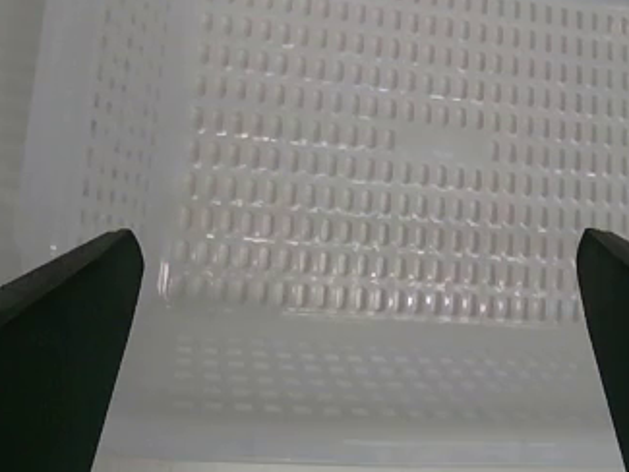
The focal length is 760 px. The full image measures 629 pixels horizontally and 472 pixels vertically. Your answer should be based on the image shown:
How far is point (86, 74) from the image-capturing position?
25.9cm

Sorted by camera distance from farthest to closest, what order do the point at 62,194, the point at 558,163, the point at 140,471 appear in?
the point at 558,163 > the point at 140,471 > the point at 62,194

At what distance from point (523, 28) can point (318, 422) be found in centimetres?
24.3

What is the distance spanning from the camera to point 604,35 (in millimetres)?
401

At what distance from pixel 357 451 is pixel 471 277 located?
14.3 centimetres

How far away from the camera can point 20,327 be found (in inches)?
4.10

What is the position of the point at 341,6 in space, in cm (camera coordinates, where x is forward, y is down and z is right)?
(37.5, -11.6, 1.4)

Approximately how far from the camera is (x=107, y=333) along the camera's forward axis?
0.449ft

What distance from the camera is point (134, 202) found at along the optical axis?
1.068 ft

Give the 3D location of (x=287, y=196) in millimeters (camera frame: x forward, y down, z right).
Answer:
(365, -20, -13)

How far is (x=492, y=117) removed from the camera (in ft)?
1.266

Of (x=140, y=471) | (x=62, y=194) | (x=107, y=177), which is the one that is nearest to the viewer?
(x=62, y=194)

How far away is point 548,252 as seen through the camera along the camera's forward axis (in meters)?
0.386

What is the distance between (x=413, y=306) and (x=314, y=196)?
7.2cm

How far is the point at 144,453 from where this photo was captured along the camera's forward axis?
0.252 meters

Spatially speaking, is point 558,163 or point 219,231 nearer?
point 219,231

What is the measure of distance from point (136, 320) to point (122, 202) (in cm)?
6.4

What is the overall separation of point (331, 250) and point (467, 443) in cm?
12.7

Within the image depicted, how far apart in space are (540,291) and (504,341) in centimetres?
3.2

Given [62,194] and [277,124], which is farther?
[277,124]

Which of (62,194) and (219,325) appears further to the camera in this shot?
(219,325)

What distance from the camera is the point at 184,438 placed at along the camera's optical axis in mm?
253

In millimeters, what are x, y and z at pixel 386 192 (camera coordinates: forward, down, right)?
(374, -22, 36)
